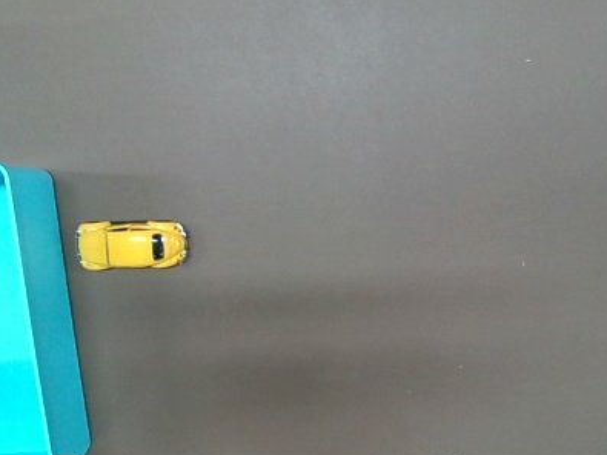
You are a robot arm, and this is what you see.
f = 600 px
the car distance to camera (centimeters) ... 56.7
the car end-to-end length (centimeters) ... 10.6
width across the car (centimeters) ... 4.3
